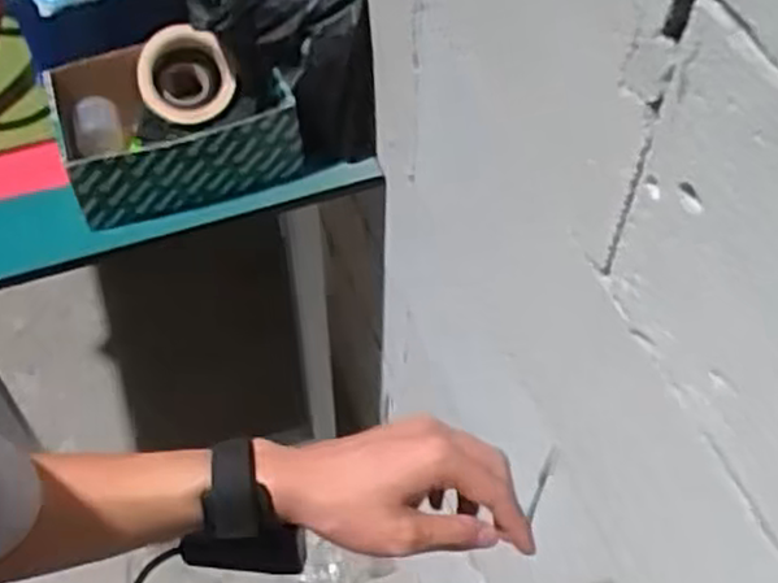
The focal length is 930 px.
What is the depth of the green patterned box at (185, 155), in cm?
98.7
